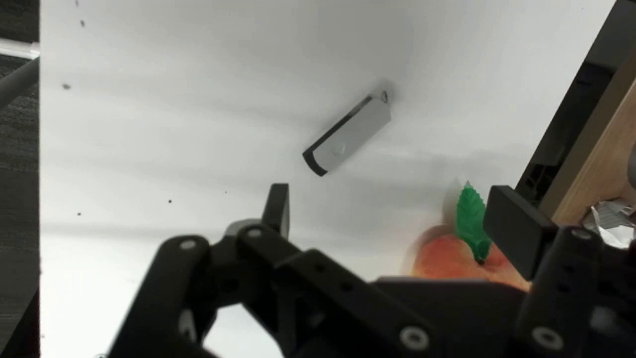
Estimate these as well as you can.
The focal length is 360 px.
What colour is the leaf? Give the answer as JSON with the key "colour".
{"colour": "green"}
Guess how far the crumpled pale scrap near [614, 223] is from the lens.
40.8 cm
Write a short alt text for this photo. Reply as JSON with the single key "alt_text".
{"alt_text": "A black gripper over a white surface holding a small grey and black object and a fruit-like item with a leaf"}
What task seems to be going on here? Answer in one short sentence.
A gripper seems to be getting ready to pick something up from a white surface.
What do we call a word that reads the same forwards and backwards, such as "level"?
A palindrome
